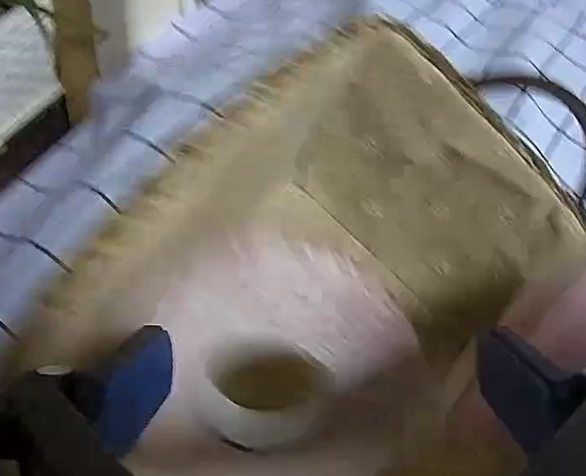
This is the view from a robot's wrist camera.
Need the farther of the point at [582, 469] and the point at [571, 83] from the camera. The point at [571, 83]
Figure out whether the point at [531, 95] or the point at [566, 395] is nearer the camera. The point at [566, 395]
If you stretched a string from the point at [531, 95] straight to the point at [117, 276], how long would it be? 0.310 meters
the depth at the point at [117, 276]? 0.167 meters
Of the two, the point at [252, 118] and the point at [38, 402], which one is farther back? The point at [252, 118]
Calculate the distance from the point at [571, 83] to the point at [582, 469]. 0.396 meters
